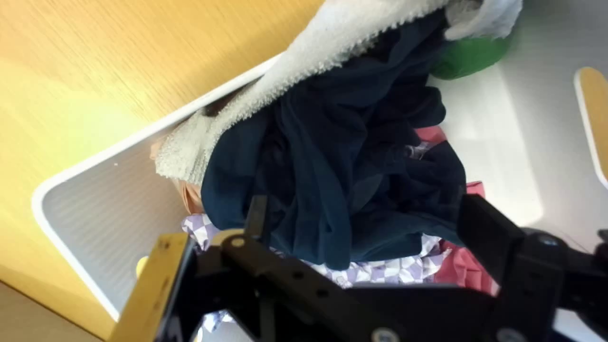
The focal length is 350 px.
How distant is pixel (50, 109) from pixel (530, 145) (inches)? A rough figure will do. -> Roughly 20 inches.
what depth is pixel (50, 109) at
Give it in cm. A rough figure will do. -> Its depth is about 39 centimetres.
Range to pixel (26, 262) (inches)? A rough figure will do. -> Estimated at 18 inches.
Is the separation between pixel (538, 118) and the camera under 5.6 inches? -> No.
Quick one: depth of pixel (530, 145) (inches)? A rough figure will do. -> Approximately 14 inches.
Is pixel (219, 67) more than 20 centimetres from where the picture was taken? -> Yes.
